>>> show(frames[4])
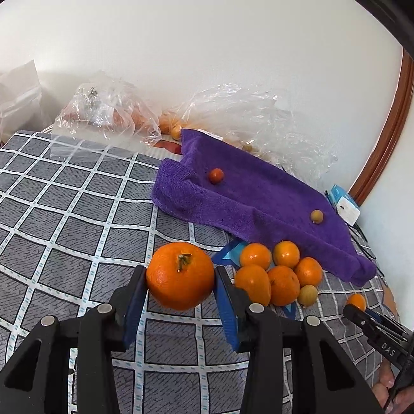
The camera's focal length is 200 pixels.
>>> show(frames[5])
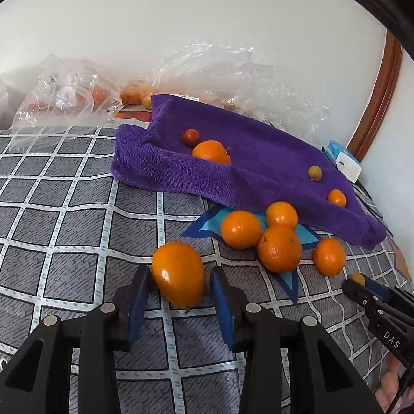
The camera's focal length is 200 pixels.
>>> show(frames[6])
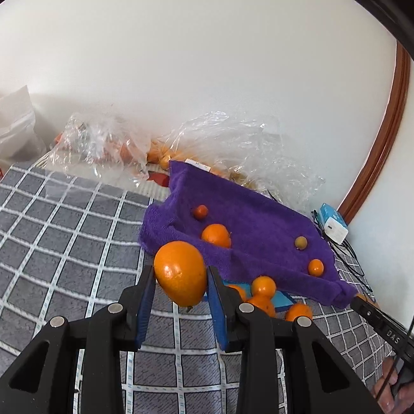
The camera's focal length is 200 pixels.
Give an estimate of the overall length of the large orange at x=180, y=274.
Approx. 40 mm
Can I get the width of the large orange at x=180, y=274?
Approx. 28 mm
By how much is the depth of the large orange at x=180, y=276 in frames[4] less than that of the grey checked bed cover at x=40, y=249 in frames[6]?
75 mm
